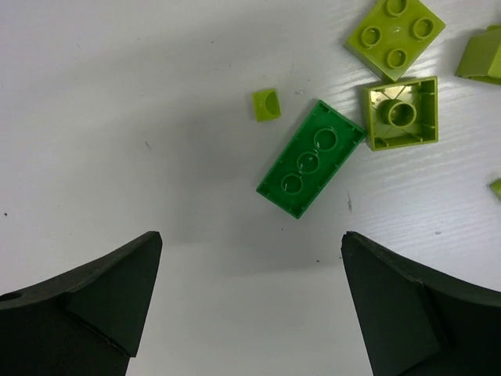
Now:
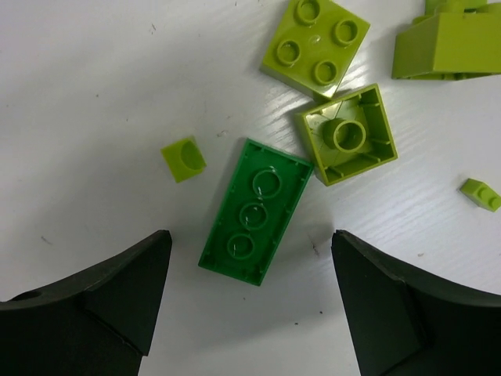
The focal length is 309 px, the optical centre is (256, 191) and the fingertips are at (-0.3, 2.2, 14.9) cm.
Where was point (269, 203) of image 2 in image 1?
[322, 156]
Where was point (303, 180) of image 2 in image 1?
[355, 143]
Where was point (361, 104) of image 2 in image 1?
[420, 91]
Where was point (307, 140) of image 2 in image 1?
[366, 112]
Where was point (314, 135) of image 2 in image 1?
[373, 109]
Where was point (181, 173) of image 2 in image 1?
[262, 115]
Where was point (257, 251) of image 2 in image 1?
[304, 191]
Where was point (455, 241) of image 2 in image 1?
[472, 230]
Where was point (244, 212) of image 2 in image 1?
[301, 158]
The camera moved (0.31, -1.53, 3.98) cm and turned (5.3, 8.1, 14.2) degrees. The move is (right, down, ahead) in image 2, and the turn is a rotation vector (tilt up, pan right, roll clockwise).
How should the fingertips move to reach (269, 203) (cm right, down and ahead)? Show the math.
Match in image 1: (322, 156)
Lens distortion: small
With the camera's turn undone = (322, 156) rotated by (-5.3, -8.1, -14.2) degrees = (271, 175)
Parallax in y = 175 - 203 = -28 px
Pixels from centre = 175 - 191 = -16 px
Depth = (focal length * move down - pixels from centre * move ahead) / parallax = (309 * (-1.53) - (-16) * 3.98) / (-28) = (-472.77 - (-63.68)) / (-28) = -409.09 / (-28) = 14.6 cm
Right of the camera = (x - centre x) * depth / focal length = (269 - 256) * 14.6 / 309 = 0.6 cm
Down from the camera = (y - centre y) * depth / focal length = (203 - 191) * 14.6 / 309 = 0.6 cm
From the fingertips = (right, down, depth) - fingertips = (0.6, 0.6, 14.6) - (-0.3, 2.2, 14.9) = (0.9, -1.6, -0.3) cm
If I closed now, would that point be between the fingertips? maybe
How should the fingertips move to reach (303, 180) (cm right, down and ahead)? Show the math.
Match in image 1: (355, 143)
Lens distortion: small
With the camera's turn undone = (355, 143) rotated by (-5.3, -8.1, -14.2) degrees = (298, 156)
Parallax in y = 156 - 180 = -24 px
Pixels from centre = 156 - 191 = -35 px
Depth = (focal length * move down - pixels from centre * move ahead) / parallax = (309 * (-1.53) - (-35) * 3.98) / (-24) = (-472.77 - (-139.3)) / (-24) = -333.47 / (-24) = 13.9 cm
Right of the camera = (x - centre x) * depth / focal length = (303 - 256) * 13.9 / 309 = 2.1 cm
Down from the camera = (y - centre y) * depth / focal length = (180 - 191) * 13.9 / 309 = -0.5 cm
From the fingertips = (right, down, depth) - fingertips = (2.1, -0.5, 13.9) - (-0.3, 2.2, 14.9) = (2.4, -2.7, -1.0) cm
If I closed now, would that point be between the fingertips? no
